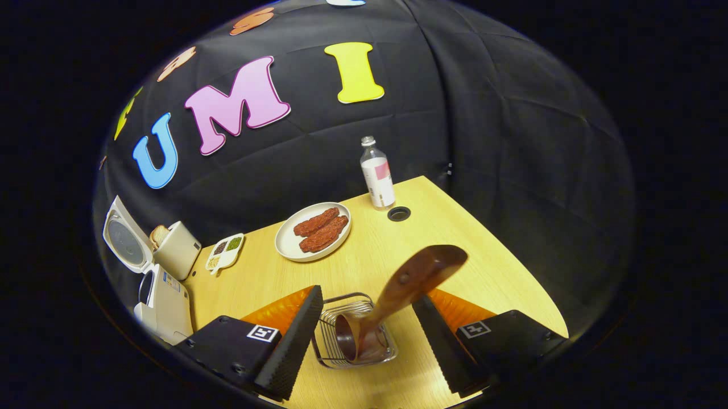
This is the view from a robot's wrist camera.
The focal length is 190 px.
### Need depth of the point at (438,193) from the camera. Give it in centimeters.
Approx. 46.8 centimeters.

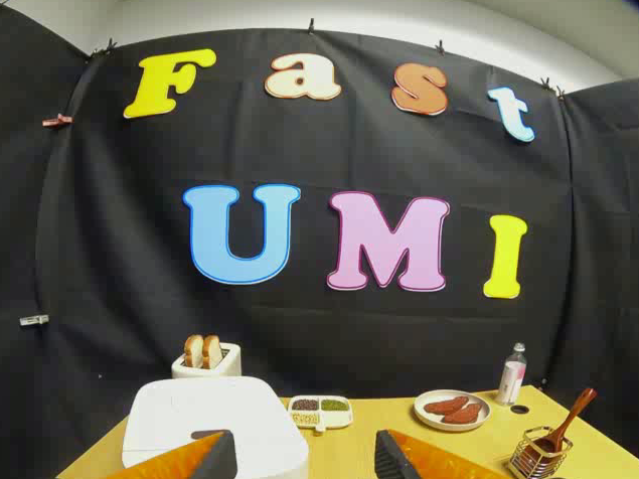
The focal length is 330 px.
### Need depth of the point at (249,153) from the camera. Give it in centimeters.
Approx. 88.5 centimeters.

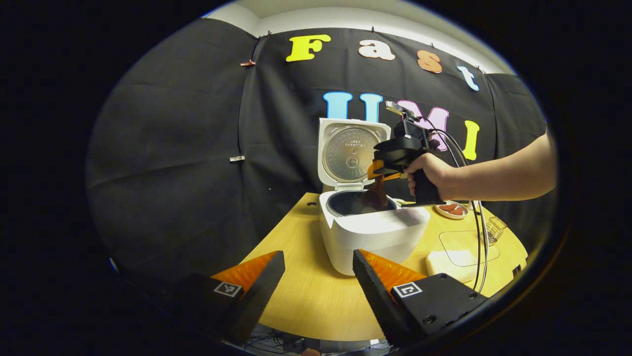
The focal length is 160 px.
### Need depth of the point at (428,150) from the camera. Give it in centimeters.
Approx. 23.3 centimeters.

